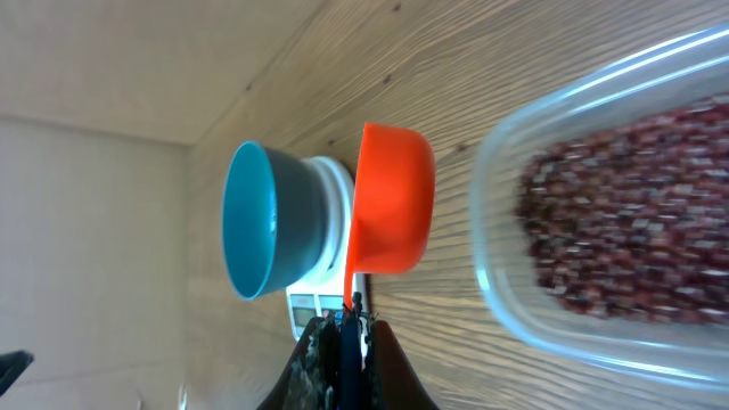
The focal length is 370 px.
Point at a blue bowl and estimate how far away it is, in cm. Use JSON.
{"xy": [287, 206], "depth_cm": 33.5}
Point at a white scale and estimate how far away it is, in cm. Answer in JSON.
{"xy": [314, 294], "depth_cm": 42.8}
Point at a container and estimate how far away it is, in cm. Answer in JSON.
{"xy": [674, 73], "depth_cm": 13.7}
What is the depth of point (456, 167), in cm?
29.9
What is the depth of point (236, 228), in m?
0.461
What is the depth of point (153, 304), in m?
0.997
